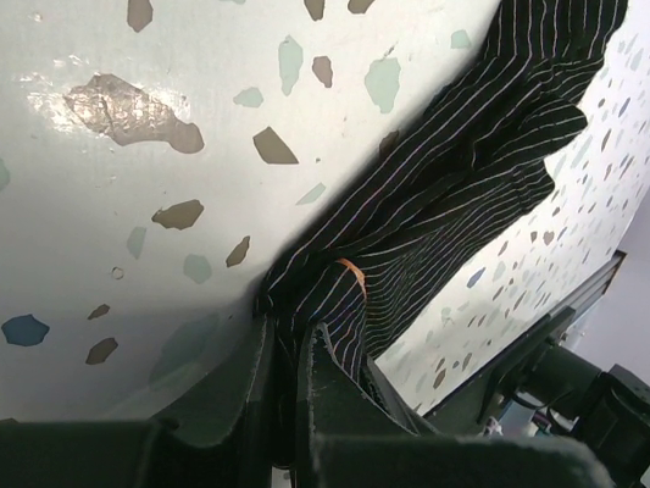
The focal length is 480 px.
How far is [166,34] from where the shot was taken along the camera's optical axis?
93 millimetres

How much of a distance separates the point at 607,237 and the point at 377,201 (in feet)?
1.653

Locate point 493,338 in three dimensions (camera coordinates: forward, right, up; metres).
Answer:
(0.394, 0.139, -0.078)

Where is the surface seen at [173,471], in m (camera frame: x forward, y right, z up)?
(0.037, -0.012, -0.018)

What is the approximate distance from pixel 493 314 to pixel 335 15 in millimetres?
290

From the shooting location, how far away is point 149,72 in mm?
94

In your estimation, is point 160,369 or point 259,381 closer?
point 259,381

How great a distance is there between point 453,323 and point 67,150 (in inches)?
10.20

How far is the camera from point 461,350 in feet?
1.129

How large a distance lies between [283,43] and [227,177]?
0.115 feet

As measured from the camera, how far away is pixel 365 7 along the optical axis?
0.418 ft

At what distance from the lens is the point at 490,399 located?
1.486ft

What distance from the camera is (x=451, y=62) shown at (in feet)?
0.549

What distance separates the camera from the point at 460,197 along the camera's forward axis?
173mm

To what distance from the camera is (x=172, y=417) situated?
72 mm

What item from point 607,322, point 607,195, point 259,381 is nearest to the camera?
point 259,381

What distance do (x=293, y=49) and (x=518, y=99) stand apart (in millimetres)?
103

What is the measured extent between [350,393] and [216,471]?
4.3 centimetres

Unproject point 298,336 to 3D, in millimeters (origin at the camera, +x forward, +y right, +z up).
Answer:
(126, -7, -24)

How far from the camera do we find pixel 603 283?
0.688 metres

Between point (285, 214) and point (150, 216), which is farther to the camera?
point (285, 214)

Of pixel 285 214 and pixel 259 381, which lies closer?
pixel 259 381

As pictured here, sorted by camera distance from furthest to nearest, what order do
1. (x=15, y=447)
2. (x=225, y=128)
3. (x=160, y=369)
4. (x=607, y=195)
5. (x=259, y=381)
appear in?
(x=607, y=195), (x=160, y=369), (x=225, y=128), (x=259, y=381), (x=15, y=447)
